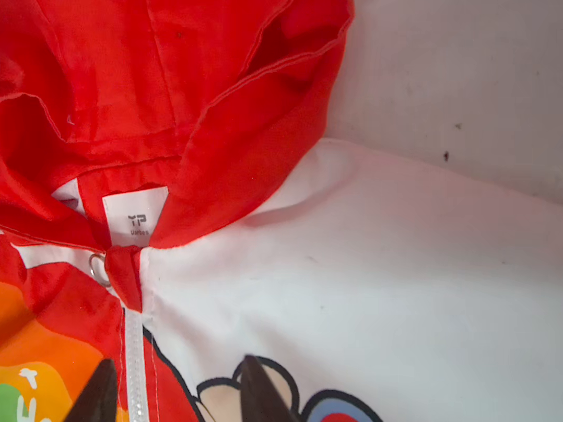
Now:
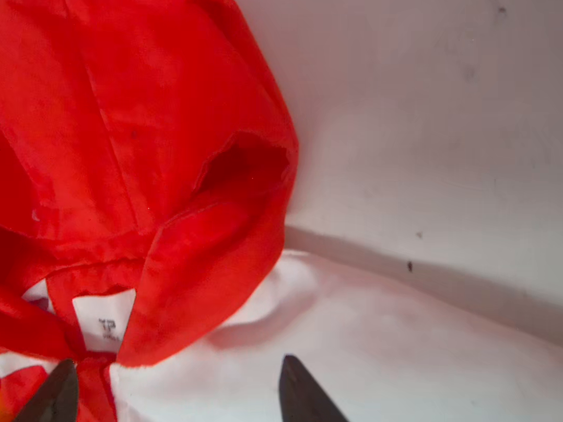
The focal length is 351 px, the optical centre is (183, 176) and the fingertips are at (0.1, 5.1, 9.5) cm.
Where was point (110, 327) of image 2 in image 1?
[140, 221]
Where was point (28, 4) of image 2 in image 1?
out of view
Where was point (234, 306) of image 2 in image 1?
[271, 186]
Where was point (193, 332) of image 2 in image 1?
[228, 214]
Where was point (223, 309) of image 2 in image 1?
[261, 190]
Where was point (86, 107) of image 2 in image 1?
[134, 4]
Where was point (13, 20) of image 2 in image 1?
out of view
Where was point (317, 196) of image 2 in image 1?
[361, 93]
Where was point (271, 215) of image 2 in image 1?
[319, 97]
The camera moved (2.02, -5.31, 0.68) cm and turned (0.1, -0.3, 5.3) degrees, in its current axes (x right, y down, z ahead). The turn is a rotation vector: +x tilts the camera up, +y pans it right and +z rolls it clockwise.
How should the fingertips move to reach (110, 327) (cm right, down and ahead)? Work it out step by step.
Same point in image 1: (140, 221)
Lens distortion: small, but non-square pixels can throw off triangulation
Depth by eye ≈ 20.0 cm
Right of the camera ≈ -4.1 cm
Down from the camera ≈ 8.0 cm
From the fingertips = (right, down, depth) - fingertips = (-4.1, 8.0, 20.0) - (0.1, 5.1, 9.5) = (-4.2, 2.9, 10.5) cm
Between the fingers? no
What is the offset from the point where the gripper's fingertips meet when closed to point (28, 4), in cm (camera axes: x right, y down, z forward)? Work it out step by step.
Same point in image 1: out of view, so can't triangulate
Depth by eye ≈ 19.7 cm
Right of the camera ≈ -8.7 cm
Down from the camera ≈ -9.0 cm
From the fingertips = (right, down, depth) - fingertips = (-8.7, -9.0, 19.7) - (0.1, 5.1, 9.5) = (-8.8, -14.1, 10.2) cm
Between the fingers? no
